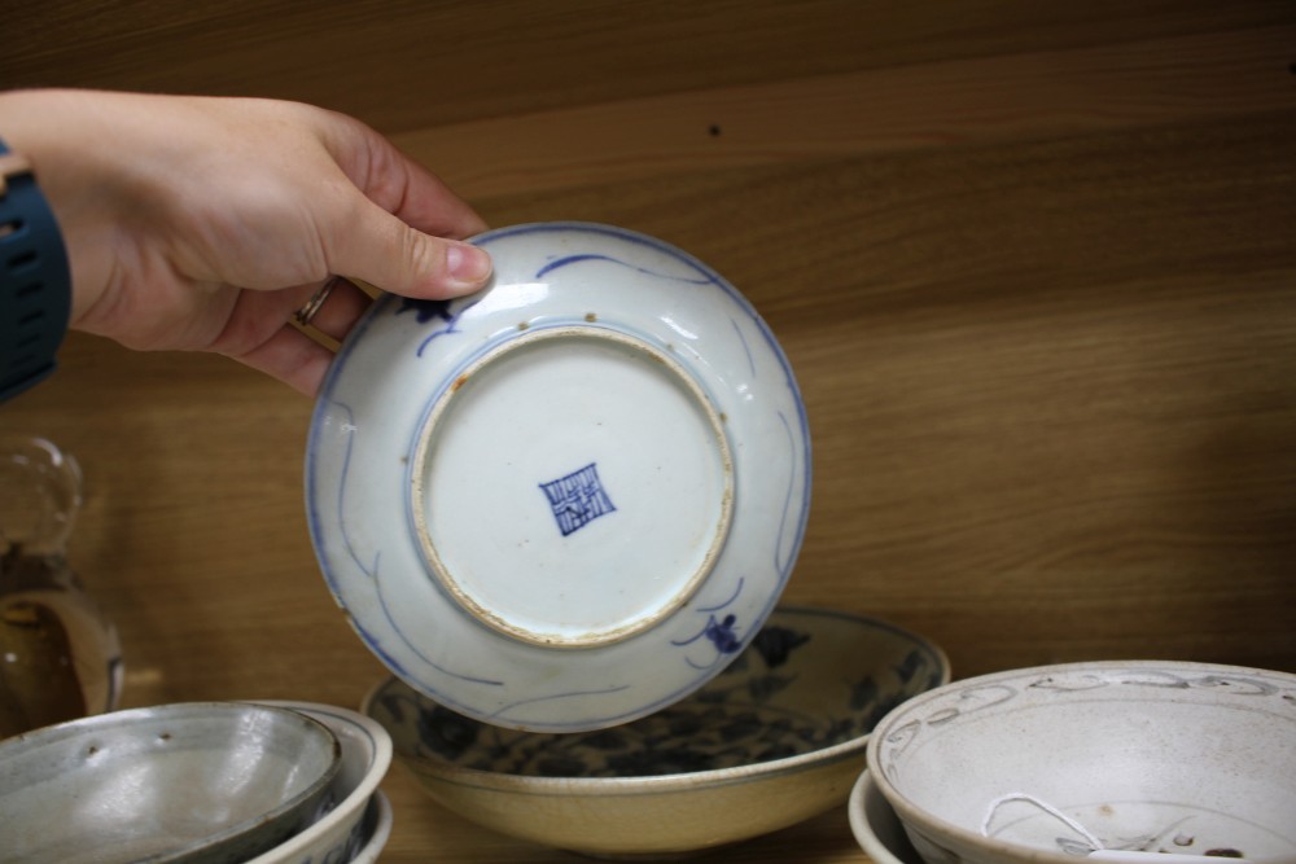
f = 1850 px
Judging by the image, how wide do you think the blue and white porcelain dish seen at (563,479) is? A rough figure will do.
188 mm.
